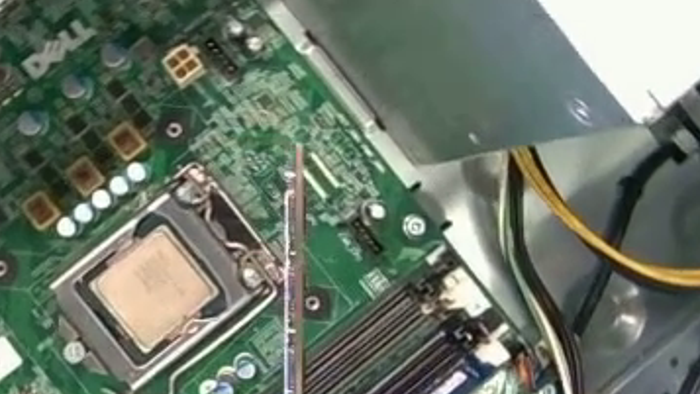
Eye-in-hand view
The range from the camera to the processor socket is 256 millimetres.
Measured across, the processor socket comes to 68 millimetres.
